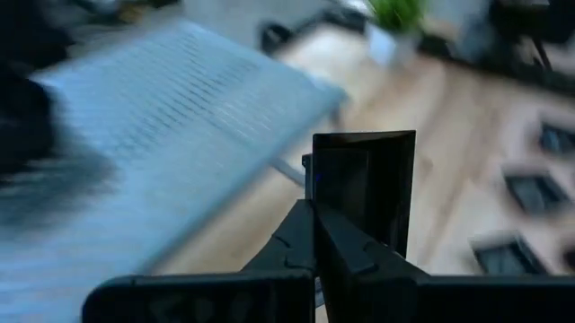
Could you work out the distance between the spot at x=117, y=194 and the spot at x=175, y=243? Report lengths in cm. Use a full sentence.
A straight line from the spot at x=117, y=194 to the spot at x=175, y=243 would be 5.2 cm long.
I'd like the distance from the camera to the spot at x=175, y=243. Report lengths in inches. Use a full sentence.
From where the picture was taken, the spot at x=175, y=243 is about 7.0 in away.
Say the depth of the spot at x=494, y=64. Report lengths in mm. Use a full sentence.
The depth of the spot at x=494, y=64 is 533 mm.
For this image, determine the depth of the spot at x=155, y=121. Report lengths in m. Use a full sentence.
Relative to the camera, the spot at x=155, y=121 sits at a depth of 0.212 m.
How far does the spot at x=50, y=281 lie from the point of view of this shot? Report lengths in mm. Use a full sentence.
The camera sees the spot at x=50, y=281 at a depth of 158 mm.
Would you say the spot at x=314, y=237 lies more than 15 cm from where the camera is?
No.
